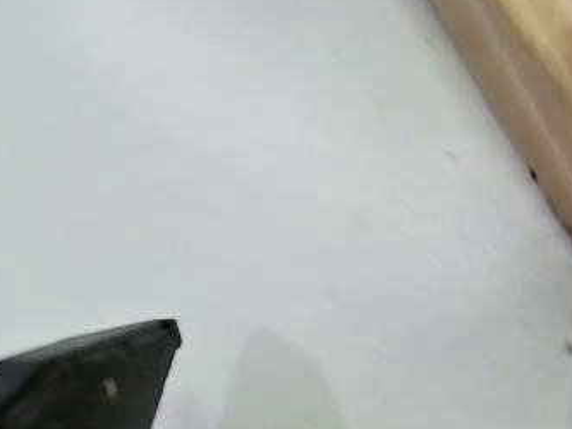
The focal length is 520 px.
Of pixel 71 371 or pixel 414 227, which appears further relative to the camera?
pixel 414 227

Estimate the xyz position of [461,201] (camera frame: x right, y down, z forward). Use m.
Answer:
(0.043, -0.004, 0.127)

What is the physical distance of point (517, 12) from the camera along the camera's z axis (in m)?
0.110

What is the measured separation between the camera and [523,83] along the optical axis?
11.6 centimetres

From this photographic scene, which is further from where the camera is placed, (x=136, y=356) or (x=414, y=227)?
(x=414, y=227)

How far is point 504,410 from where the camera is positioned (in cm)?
9.8

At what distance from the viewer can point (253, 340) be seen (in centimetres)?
12.1

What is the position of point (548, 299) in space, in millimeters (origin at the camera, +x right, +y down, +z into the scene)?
(58, 18, 107)

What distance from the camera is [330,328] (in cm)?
11.8

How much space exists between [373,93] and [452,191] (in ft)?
0.131

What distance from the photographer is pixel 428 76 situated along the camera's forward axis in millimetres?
152

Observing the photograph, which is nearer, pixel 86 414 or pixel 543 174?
pixel 86 414

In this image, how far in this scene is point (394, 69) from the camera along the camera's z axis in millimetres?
156

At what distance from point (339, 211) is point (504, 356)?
54 millimetres

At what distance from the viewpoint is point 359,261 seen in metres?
0.125

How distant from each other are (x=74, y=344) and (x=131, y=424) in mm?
17

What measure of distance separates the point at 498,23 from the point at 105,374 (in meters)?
0.107

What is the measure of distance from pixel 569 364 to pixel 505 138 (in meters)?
0.062

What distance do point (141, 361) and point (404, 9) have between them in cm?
13.3

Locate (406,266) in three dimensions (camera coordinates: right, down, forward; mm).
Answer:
(29, 12, 121)

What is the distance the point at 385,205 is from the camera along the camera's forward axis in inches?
5.19
